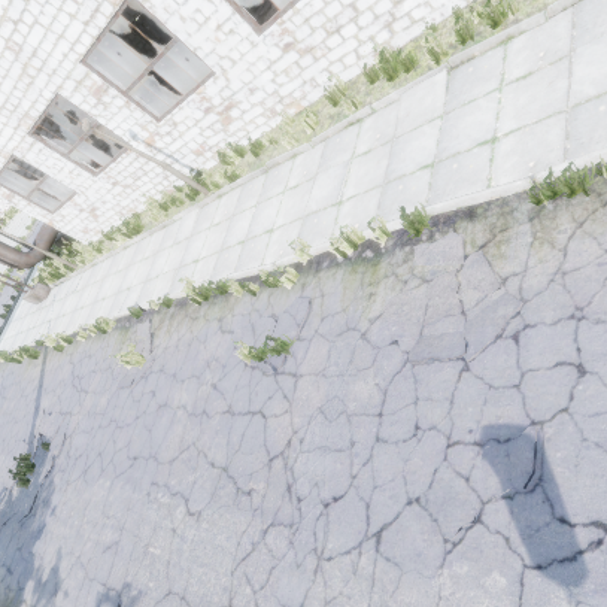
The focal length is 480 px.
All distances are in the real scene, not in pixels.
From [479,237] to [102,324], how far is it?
12096 mm

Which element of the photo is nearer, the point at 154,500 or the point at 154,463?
the point at 154,500

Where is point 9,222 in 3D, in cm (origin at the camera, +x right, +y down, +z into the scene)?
(-2936, -777, 5292)

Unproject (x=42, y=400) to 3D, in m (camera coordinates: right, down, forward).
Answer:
(-8.68, 3.37, 16.88)

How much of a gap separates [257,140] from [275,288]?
5.14 m

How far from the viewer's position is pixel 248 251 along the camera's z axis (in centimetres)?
1075

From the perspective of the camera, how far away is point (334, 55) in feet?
34.7

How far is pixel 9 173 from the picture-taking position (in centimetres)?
2065

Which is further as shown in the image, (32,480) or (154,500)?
(32,480)

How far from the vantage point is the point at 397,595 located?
4.60 metres

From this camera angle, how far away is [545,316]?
4872 mm

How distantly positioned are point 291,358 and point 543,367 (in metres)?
4.15

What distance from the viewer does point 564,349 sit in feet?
14.9

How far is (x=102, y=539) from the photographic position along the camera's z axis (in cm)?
963

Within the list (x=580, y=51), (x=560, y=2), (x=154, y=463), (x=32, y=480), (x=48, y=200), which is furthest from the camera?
(x=48, y=200)

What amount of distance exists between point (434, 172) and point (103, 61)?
21947 millimetres

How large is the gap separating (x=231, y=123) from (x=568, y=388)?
1127cm

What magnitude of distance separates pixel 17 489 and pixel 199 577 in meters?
10.4

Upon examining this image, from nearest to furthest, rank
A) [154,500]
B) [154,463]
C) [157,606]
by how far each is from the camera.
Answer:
[157,606] → [154,500] → [154,463]

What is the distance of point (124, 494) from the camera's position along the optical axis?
980cm

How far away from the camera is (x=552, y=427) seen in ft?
14.0

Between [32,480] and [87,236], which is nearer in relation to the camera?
[32,480]

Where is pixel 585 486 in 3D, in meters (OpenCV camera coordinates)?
(2.48, 1.61, 3.82)
